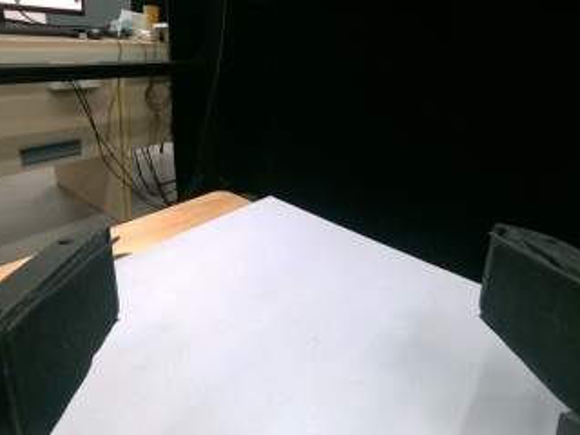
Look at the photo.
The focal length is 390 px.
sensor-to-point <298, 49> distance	1.3 metres
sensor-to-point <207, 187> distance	1.5 metres
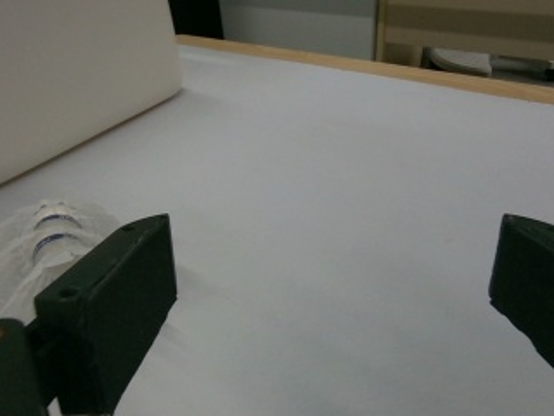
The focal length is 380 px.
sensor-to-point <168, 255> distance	0.1 metres
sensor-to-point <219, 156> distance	0.3 metres
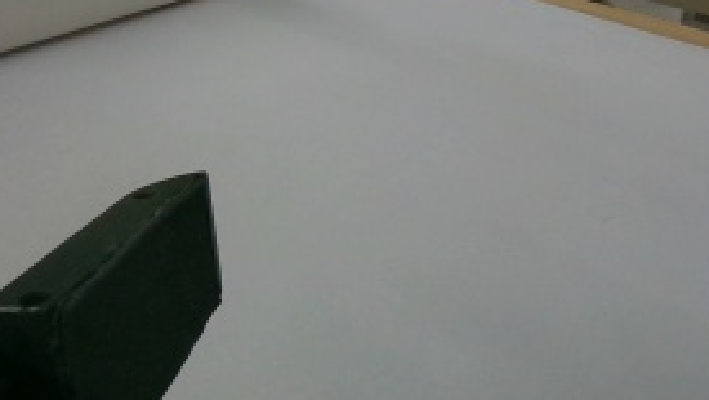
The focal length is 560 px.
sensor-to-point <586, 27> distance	0.4 metres
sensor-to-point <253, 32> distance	0.4 metres
